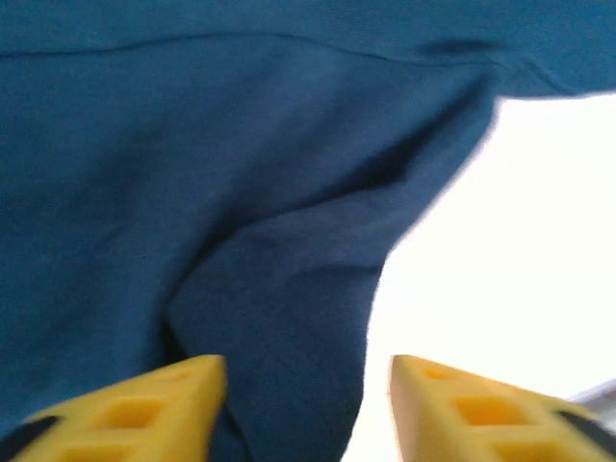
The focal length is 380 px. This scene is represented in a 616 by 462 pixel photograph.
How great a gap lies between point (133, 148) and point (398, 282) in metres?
0.096

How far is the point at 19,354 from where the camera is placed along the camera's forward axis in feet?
0.332

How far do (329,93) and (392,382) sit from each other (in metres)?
0.080

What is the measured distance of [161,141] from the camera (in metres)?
0.100

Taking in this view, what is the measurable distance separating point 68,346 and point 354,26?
120 millimetres

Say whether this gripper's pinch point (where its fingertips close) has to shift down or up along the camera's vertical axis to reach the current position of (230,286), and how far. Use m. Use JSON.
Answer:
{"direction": "up", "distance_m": 0.020}

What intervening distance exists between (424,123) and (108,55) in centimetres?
9.1

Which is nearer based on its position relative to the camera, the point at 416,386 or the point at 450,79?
the point at 416,386

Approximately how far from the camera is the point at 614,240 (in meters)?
0.167

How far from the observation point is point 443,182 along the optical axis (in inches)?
5.01

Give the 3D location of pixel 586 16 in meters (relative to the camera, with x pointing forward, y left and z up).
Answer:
(0.130, -0.099, 0.075)

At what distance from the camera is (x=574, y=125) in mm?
146

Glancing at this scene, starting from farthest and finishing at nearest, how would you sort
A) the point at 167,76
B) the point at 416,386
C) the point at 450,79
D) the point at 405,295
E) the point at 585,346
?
1. the point at 585,346
2. the point at 405,295
3. the point at 450,79
4. the point at 167,76
5. the point at 416,386

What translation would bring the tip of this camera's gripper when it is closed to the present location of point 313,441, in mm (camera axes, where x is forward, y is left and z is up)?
(2, -2, -18)

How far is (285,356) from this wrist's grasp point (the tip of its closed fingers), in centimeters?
1.2

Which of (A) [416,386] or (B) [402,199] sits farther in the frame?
(B) [402,199]

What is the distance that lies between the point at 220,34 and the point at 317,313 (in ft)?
0.262

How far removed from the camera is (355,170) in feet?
0.380

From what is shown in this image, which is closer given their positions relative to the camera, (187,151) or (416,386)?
(416,386)

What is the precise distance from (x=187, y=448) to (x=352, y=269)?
0.222 feet

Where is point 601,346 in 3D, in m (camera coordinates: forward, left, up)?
(0.179, -0.143, -0.055)

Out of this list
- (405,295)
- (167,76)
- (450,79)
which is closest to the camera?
(167,76)

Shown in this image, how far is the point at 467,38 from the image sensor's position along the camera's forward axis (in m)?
0.117

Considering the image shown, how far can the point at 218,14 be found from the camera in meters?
0.096

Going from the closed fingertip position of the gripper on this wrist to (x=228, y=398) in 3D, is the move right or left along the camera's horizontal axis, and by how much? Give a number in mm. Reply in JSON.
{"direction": "left", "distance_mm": 20}

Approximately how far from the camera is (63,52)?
3.58 inches

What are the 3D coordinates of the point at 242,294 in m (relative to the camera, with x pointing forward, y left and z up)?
(0.109, 0.017, -0.018)
